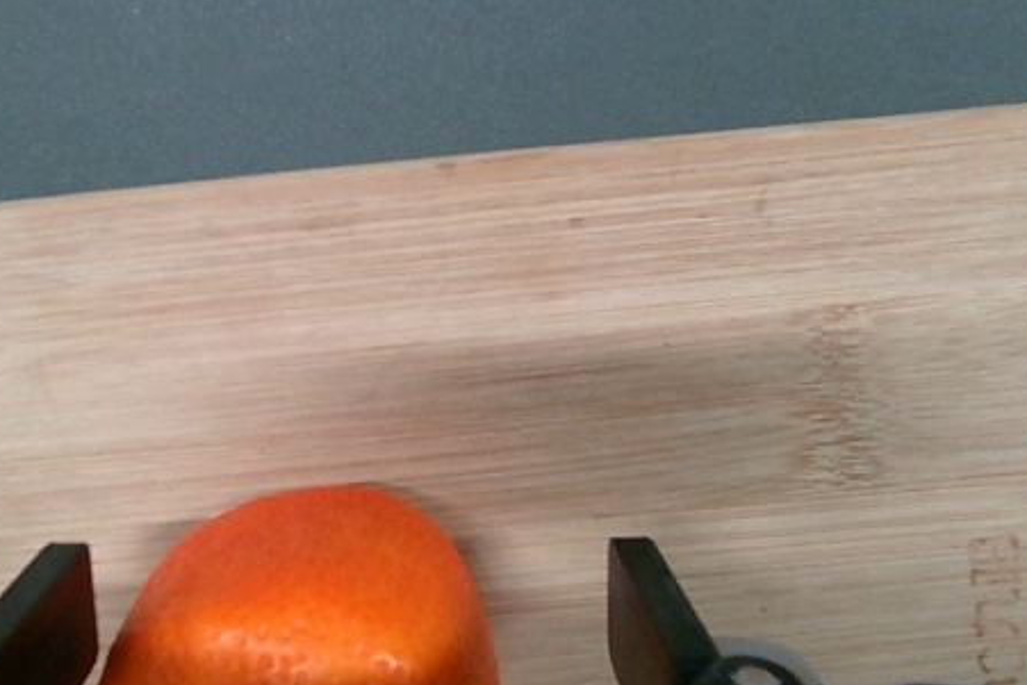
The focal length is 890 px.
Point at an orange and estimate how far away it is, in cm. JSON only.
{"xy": [304, 652], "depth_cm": 12.5}
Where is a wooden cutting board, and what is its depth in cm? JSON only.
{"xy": [804, 356], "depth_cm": 17.1}
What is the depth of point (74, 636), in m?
0.142
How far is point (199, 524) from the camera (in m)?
0.174
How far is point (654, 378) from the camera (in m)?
0.171
